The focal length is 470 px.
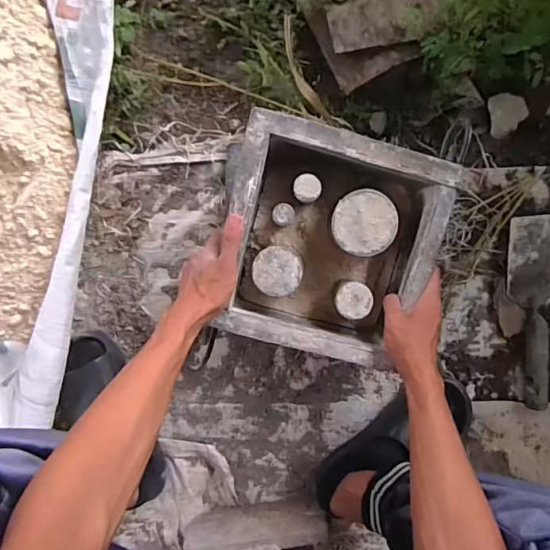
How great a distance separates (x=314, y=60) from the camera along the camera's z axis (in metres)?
0.647

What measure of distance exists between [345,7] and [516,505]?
1.943 ft

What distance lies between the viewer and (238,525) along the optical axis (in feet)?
2.068

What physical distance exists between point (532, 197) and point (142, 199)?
536mm

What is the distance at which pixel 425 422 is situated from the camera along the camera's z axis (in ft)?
1.470

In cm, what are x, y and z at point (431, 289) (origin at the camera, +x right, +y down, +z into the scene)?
(18.2, 1.8, 53.1)

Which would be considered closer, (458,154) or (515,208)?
(458,154)

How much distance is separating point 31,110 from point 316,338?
1.545 feet

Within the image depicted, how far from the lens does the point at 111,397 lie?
1.270ft

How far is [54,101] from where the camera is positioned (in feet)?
2.161

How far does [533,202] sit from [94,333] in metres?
0.639

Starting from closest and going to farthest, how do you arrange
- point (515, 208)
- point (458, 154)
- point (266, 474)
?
point (458, 154) < point (515, 208) < point (266, 474)

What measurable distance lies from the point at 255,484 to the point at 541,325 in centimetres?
47.5

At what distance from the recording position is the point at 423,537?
376mm

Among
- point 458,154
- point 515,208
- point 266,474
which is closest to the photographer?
point 458,154

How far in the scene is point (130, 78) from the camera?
0.667 metres

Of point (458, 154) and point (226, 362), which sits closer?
point (458, 154)

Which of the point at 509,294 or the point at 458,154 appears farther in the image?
the point at 509,294

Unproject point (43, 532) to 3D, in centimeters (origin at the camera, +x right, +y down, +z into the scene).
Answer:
(-14.9, 16.6, 29.4)

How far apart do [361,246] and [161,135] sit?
32.0 cm

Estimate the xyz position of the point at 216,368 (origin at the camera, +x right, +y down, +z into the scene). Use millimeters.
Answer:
(-87, 141, 691)

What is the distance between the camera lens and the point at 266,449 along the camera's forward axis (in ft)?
2.254

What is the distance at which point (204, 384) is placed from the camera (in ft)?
2.270
